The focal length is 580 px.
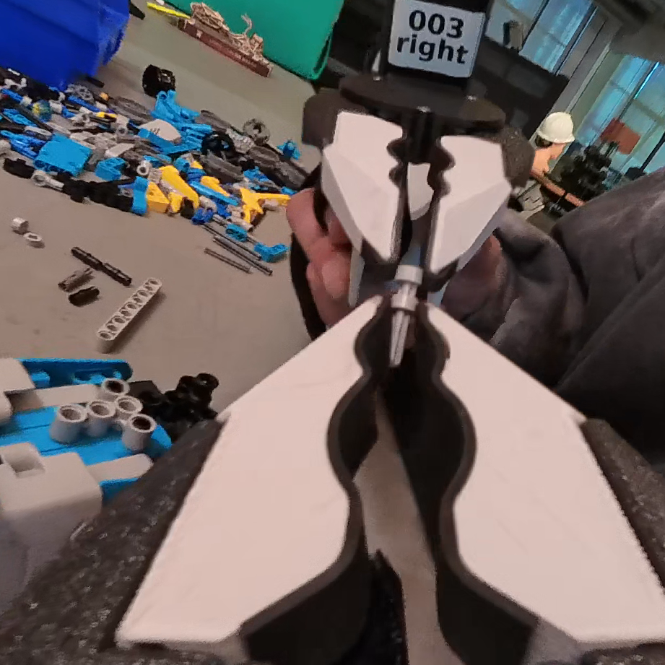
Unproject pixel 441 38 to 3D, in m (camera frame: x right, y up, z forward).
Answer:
(0.050, 0.128, 0.258)

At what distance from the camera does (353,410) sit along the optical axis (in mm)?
98

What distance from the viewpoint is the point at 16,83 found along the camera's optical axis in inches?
19.64

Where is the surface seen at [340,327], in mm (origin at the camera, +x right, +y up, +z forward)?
(3, 1, 120)

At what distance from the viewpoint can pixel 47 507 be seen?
0.465 feet

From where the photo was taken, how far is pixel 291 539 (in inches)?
2.92

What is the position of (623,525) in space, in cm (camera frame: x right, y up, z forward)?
(3.8, -2.5, 7.0)

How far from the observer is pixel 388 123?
223 mm

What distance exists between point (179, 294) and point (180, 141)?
26.0cm

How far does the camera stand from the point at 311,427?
93mm

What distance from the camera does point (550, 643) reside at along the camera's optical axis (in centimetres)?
6.0

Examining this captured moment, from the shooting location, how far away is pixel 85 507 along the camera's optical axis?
0.149 m

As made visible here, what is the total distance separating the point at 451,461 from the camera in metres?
0.281
